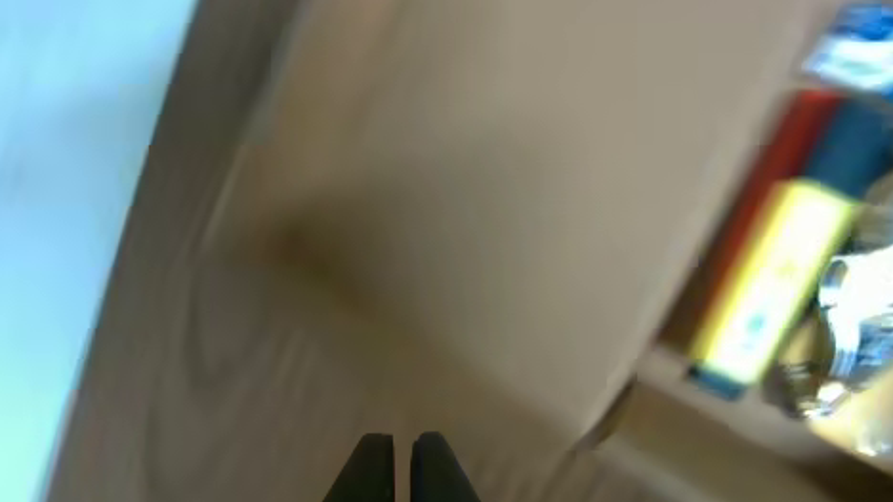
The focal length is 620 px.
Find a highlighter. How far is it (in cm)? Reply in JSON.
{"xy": [809, 209], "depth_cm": 22.0}
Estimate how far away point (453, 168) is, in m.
0.318
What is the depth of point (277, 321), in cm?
36.0
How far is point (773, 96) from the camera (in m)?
0.254
